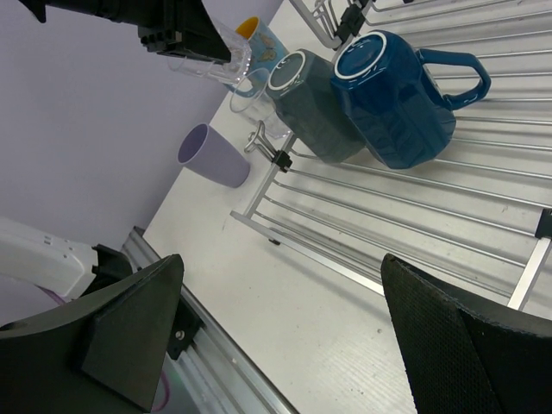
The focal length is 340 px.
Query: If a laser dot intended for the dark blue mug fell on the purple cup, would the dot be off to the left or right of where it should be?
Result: Left.
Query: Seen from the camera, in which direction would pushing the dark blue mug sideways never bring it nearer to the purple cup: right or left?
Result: Right.
